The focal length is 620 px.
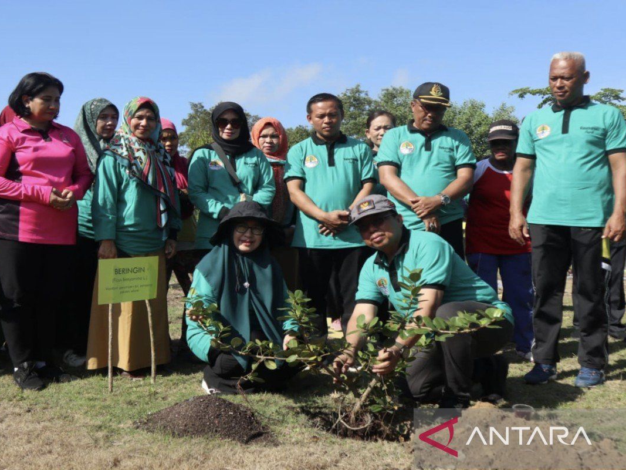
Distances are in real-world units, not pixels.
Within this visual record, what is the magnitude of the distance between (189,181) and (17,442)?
2.53 m

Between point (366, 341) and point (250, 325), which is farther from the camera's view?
point (250, 325)

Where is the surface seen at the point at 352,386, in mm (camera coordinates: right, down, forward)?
(219, 844, 3464)

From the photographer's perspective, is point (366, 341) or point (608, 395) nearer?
point (366, 341)

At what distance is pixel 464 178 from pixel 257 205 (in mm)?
1658

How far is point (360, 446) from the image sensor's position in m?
3.30

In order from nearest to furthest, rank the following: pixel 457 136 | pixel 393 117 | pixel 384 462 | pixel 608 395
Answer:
pixel 384 462, pixel 608 395, pixel 457 136, pixel 393 117

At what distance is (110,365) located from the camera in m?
4.40

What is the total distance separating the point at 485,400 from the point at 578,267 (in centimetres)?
126

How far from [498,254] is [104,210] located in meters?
3.38

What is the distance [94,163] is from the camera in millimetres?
5440

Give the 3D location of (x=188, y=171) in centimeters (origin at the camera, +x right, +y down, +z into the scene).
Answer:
(-106, -54, 527)

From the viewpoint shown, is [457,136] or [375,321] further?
[457,136]

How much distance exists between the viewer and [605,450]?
3084 mm

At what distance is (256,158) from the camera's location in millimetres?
5343

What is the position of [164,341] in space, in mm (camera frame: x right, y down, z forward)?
(-1222, 871, 5085)

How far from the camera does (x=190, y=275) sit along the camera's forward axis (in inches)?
254

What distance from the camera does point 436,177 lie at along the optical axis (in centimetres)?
488

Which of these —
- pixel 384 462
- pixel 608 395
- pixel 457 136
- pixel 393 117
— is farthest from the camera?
pixel 393 117

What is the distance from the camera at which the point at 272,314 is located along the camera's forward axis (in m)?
4.50

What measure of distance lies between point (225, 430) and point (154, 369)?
1424mm

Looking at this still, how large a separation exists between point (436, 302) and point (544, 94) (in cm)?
2234

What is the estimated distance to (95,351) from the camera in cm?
488
